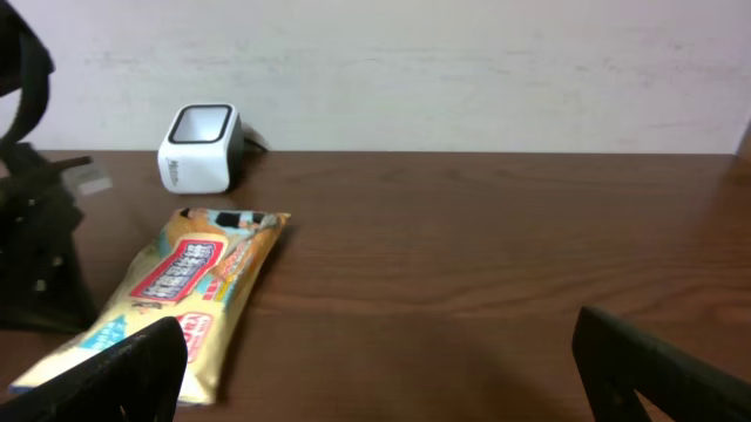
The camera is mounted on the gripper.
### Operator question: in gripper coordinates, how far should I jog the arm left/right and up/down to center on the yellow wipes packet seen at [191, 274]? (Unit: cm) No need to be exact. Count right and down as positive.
-14, 10

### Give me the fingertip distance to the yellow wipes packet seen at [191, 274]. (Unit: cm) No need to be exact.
25

